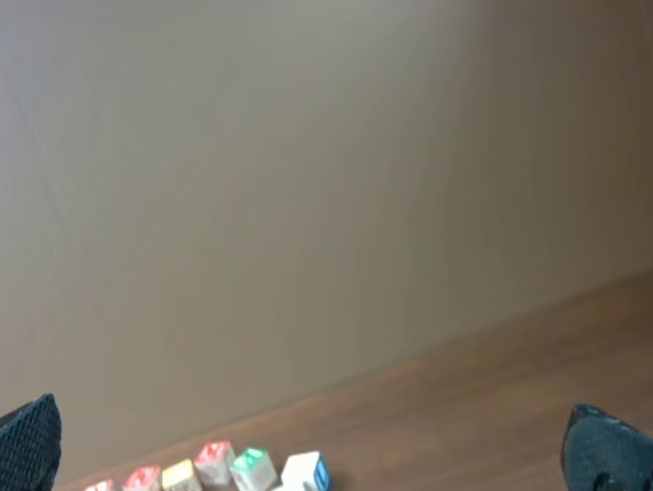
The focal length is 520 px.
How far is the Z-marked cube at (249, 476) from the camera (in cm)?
49.6
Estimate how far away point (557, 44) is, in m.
0.593
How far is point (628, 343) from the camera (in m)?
0.520
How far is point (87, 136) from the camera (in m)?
0.583
